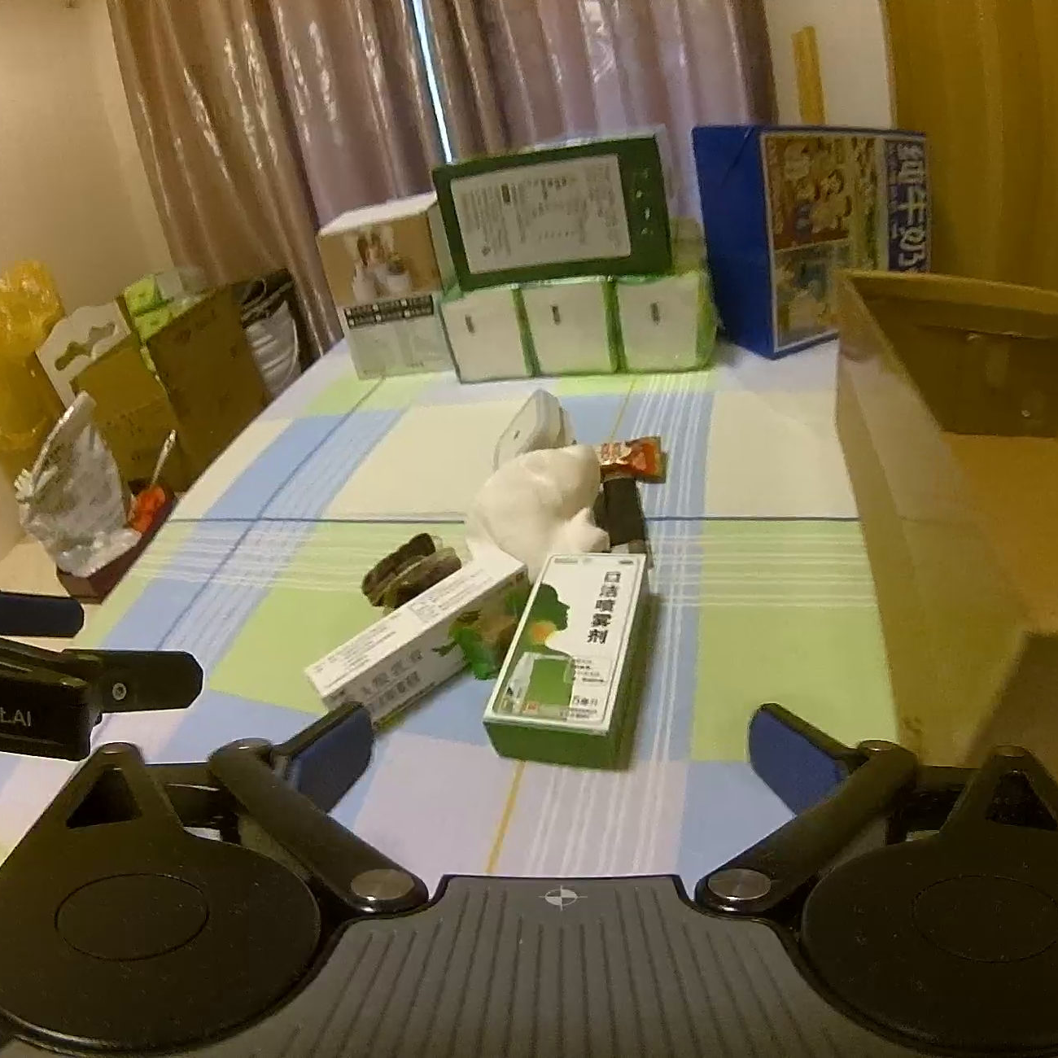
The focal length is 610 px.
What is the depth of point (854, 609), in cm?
30.8
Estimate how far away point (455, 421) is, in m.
0.543
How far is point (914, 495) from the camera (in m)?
0.228
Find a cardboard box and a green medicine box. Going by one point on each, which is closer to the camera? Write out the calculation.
Cardboard box: pixel (405, 655), depth: about 29.1 cm
Green medicine box: pixel (563, 703), depth: about 25.7 cm
Comparison: 25.7 < 29.1
Answer: green medicine box
